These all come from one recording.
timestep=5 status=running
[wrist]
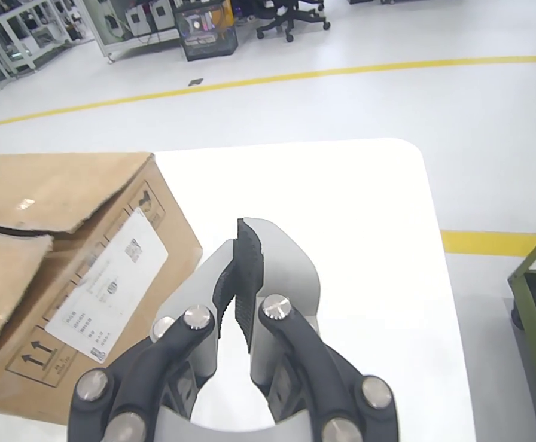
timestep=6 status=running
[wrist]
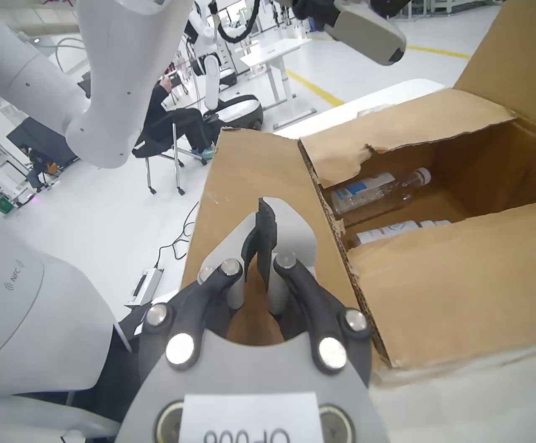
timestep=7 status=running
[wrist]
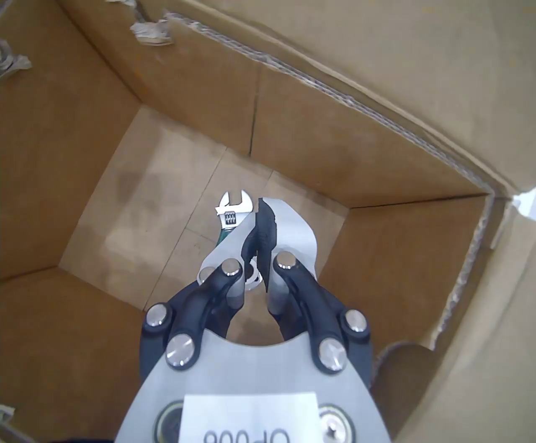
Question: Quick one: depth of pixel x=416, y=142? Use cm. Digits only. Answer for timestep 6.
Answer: 21.2

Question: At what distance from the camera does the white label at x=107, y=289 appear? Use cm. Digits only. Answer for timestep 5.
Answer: 24.0

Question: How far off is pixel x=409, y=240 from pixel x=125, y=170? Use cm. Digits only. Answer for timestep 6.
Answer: 345.8

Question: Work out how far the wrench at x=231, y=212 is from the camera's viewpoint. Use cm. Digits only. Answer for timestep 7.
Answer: 23.8

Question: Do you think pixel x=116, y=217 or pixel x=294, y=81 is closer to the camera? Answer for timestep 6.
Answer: pixel x=116, y=217

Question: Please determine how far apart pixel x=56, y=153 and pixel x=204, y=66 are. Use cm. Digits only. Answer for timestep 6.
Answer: 384.9

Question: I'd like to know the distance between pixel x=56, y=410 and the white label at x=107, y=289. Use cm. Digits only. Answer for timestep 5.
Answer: 10.2

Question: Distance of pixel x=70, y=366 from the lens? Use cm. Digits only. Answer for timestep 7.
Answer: 14.0

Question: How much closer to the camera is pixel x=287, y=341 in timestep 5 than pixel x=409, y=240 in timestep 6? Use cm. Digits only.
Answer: 10.1

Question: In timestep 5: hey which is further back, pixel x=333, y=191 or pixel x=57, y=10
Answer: pixel x=57, y=10

